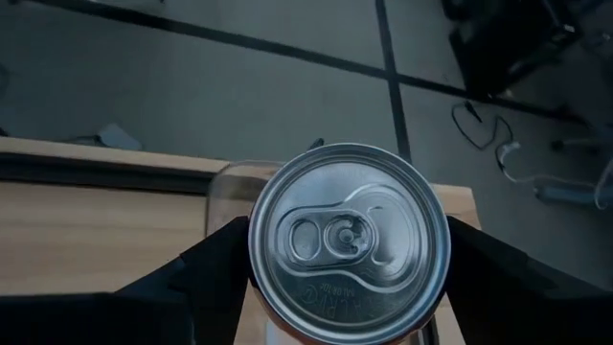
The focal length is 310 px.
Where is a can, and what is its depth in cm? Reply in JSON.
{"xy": [350, 243], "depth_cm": 8.9}
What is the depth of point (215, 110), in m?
1.15
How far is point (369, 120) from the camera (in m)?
1.41
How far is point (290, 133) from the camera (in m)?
1.23
